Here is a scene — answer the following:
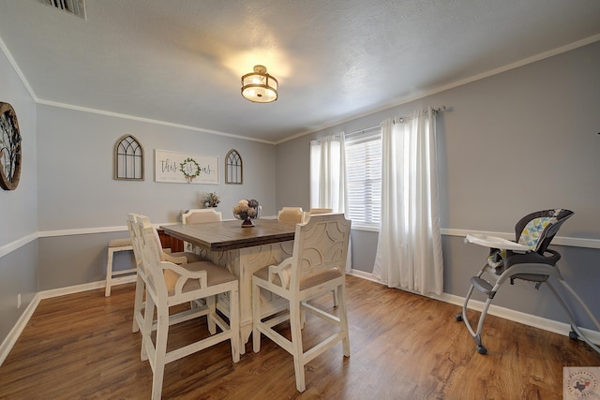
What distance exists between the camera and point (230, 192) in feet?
14.6

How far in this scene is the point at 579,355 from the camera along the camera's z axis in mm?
1733

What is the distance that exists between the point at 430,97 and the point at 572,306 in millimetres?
2348

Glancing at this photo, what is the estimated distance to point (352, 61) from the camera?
215 cm

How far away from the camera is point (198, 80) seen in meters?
2.46

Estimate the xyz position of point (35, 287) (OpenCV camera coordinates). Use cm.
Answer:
(-297, 98, 268)

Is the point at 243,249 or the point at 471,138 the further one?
the point at 471,138

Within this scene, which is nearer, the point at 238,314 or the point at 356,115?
the point at 238,314

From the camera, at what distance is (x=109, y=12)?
5.18ft

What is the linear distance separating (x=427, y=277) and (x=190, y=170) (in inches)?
148

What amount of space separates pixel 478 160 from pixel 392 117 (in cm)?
113

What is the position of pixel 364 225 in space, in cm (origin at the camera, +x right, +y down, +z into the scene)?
(95, 37, 352)

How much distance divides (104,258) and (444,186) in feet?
14.5

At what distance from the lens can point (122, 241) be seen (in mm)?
3156

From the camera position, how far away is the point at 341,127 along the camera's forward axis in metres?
3.79

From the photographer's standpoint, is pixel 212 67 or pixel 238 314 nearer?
pixel 238 314

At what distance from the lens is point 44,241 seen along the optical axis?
9.49ft

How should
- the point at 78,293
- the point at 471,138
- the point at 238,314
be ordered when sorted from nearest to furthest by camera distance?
1. the point at 238,314
2. the point at 471,138
3. the point at 78,293

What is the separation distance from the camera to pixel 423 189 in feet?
8.98

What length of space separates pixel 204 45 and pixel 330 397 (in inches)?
104

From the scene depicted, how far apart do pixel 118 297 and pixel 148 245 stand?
2245mm

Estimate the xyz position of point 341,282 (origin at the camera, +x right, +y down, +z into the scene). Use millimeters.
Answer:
(306, 605, 1748)

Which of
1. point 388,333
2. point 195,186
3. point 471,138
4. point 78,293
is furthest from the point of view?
point 195,186
